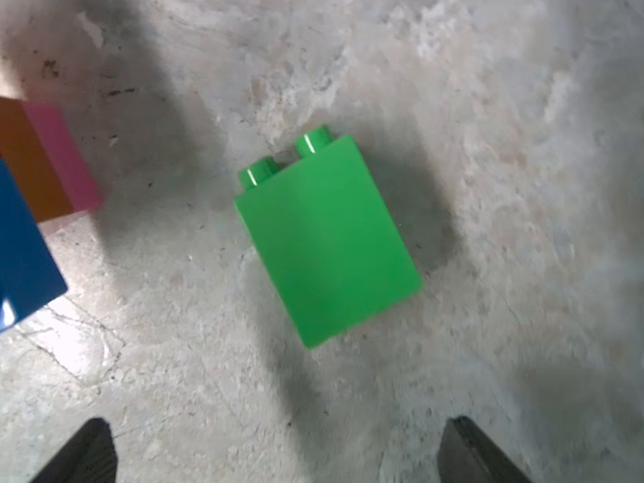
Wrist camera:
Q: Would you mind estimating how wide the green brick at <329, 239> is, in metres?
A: roughly 0.032 m
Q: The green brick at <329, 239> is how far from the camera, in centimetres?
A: It's roughly 11.0 cm from the lens.
